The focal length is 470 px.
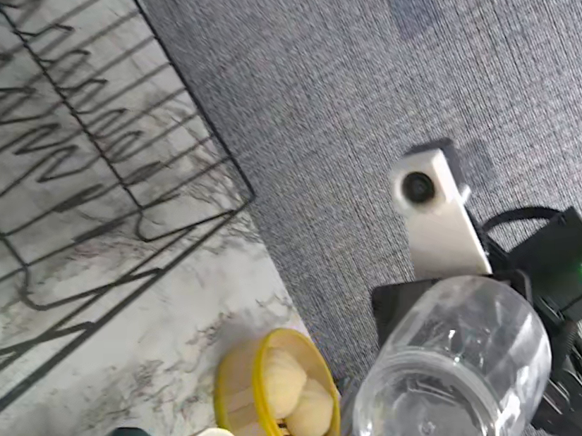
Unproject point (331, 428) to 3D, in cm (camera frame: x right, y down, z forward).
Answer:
(5.3, 25.1, 57.6)

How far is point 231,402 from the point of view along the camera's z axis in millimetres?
518

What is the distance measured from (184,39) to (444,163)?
2.225ft

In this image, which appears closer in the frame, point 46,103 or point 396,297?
point 396,297

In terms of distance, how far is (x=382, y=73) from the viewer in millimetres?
736

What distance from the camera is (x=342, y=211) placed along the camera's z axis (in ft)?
2.604

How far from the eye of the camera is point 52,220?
48.2 cm

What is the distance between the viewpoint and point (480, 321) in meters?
0.169

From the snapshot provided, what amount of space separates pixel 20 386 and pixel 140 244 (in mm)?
296

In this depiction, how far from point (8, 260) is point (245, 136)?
0.463m

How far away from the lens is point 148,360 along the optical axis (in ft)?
1.608

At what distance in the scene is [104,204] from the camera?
0.541m

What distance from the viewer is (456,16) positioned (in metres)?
0.684

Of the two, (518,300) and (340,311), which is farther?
(340,311)

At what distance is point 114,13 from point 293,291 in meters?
0.452

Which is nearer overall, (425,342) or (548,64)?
(425,342)

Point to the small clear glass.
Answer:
(451, 392)

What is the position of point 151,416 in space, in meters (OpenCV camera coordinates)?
(-0.125, 0.177, 0.463)
